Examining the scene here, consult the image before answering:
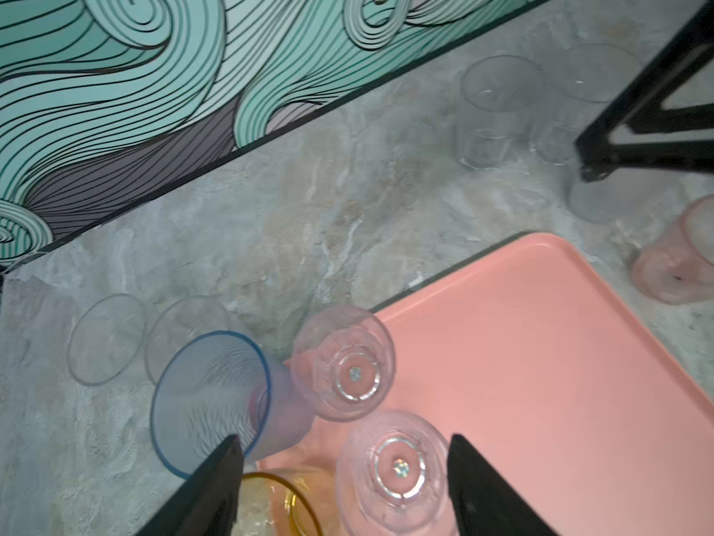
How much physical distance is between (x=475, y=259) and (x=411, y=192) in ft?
0.381

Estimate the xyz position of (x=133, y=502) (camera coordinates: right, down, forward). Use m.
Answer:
(-0.231, 0.226, 0.295)

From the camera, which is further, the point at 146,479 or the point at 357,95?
the point at 357,95

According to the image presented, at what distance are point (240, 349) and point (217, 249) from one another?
0.237 metres

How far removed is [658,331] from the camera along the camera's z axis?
29.5 centimetres

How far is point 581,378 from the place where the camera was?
0.939ft

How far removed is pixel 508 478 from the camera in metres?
0.263

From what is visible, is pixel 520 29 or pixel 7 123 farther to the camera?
pixel 520 29

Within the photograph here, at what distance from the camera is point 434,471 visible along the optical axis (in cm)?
26.9

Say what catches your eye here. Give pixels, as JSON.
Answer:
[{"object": "tall blue-grey glass", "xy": [214, 398]}, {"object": "clear tumbler", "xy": [400, 467]}]

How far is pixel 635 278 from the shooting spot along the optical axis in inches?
12.31

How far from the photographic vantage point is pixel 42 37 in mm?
317

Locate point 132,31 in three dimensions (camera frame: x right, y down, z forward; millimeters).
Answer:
(-266, -261, 348)

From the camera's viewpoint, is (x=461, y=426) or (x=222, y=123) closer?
(x=461, y=426)

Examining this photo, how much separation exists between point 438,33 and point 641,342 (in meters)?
0.503

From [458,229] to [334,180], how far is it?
0.181 m

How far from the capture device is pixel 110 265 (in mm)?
423

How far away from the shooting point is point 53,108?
0.362 m
